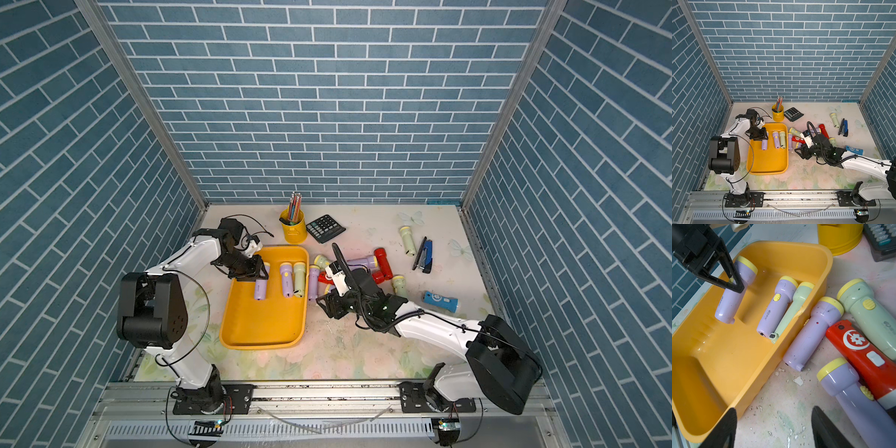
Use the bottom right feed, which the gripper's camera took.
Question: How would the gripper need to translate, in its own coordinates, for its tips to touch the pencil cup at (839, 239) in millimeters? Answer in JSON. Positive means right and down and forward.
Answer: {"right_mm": 141, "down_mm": -145, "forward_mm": 257}

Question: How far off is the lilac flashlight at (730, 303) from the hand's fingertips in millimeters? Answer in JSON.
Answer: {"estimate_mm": 209}

